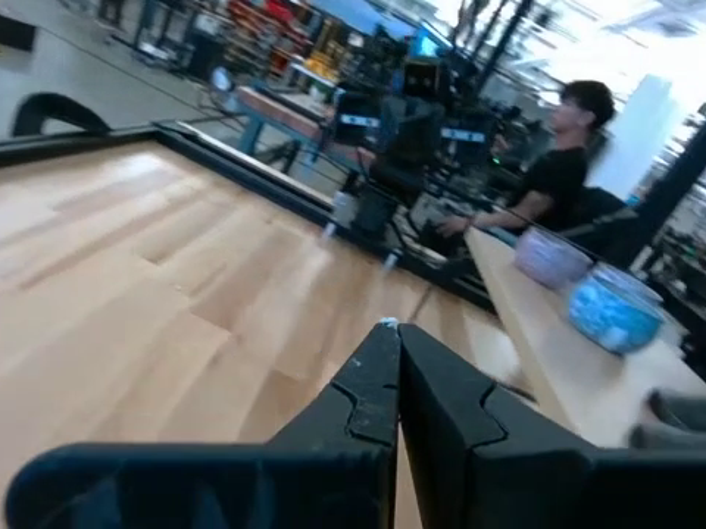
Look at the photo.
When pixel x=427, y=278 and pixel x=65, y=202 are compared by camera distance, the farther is pixel x=427, y=278.
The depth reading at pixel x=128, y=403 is 31.0 centimeters.
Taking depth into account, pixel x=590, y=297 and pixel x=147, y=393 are 32.2 centimeters apart.
